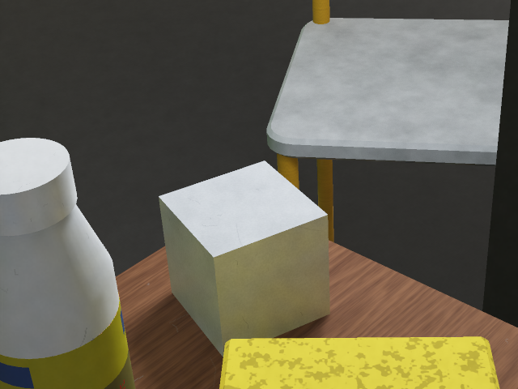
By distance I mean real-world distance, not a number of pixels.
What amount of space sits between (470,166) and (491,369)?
5.689ft

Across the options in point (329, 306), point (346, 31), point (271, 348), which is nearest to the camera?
point (271, 348)

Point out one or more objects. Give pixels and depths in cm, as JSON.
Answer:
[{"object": "cube", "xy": [247, 254], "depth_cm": 34.8}]

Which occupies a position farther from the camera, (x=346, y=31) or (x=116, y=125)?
(x=116, y=125)

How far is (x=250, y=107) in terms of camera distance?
2294 millimetres

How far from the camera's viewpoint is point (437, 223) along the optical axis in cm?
183.2

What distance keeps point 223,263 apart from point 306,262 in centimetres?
3.8

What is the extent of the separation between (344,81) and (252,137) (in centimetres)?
83.4

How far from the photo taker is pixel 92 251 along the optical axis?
0.265 metres

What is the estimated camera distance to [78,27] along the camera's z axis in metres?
2.800

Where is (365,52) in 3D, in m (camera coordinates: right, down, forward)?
(0.163, -0.217, 1.425)

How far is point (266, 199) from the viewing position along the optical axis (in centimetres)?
37.1

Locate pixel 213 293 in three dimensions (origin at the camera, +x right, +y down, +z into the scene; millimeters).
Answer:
(-17, 38, 354)

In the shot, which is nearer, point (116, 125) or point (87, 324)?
point (87, 324)

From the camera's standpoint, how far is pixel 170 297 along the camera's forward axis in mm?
401

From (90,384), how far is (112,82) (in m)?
2.241

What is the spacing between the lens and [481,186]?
6.341 ft

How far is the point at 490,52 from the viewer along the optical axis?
1.399m
